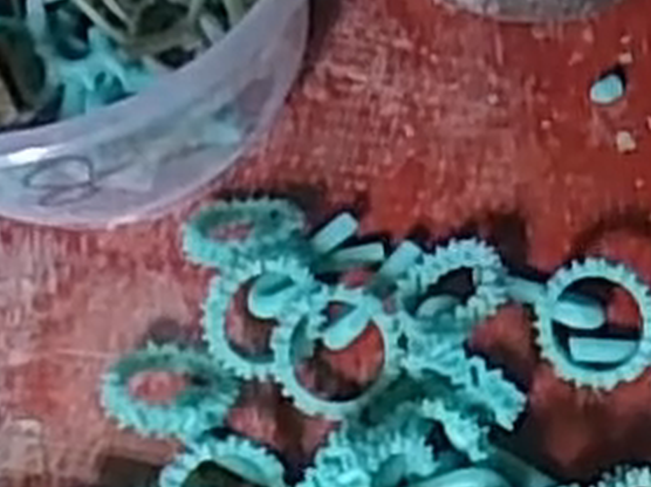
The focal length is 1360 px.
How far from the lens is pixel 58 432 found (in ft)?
0.859

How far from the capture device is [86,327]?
0.889ft

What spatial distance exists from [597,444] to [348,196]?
7.0cm

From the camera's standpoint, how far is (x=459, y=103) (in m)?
0.280

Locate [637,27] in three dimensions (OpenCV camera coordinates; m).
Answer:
(0.066, -0.046, 0.281)

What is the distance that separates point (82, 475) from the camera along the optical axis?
0.257m

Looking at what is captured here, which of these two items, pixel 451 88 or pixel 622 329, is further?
pixel 451 88

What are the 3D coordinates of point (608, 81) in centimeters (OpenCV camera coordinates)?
(5.7, -3.3, 27.2)

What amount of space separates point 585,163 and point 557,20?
0.035 metres

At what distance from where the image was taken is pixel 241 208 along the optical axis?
0.890 feet

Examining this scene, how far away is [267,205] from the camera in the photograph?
27.0 cm

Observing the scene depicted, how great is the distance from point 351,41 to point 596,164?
0.198 ft

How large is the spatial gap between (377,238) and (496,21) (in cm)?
5.6

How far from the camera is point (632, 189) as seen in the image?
264 millimetres

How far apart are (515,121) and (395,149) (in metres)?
0.025

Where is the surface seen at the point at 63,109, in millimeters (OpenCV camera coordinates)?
(-50, -26, 269)

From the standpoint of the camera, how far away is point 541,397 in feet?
0.814

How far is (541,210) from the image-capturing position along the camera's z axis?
0.265 metres

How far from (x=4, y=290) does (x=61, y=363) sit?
2.1 centimetres

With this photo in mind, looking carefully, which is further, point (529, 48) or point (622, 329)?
point (529, 48)
